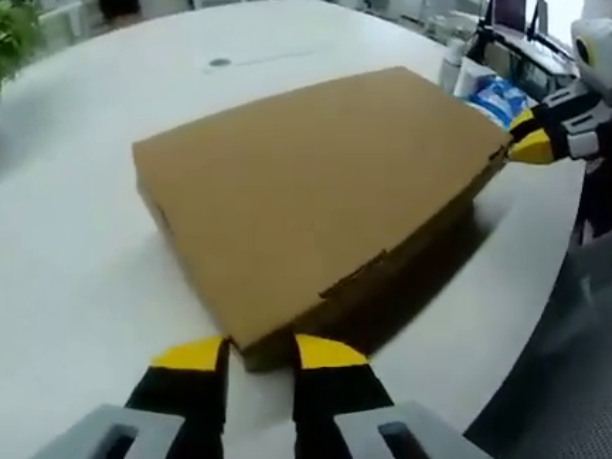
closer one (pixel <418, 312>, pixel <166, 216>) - pixel <166, 216>
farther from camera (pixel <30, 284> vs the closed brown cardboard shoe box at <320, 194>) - pixel <30, 284>
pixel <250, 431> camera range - 15.5 cm
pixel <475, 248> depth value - 26.3 cm
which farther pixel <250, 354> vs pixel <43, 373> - pixel <43, 373>
